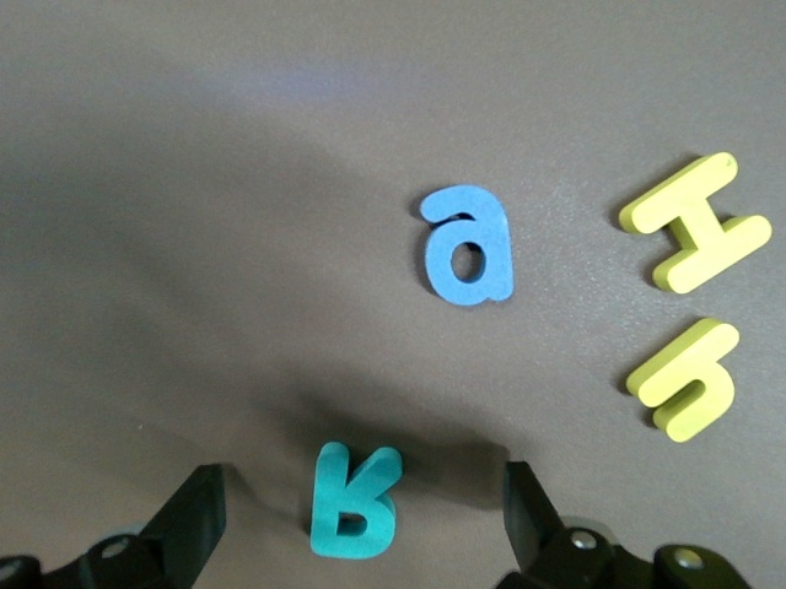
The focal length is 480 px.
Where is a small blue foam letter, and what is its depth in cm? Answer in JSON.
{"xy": [353, 520], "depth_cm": 14.9}
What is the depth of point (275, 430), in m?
0.146
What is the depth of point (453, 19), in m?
0.130
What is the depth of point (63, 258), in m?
0.138
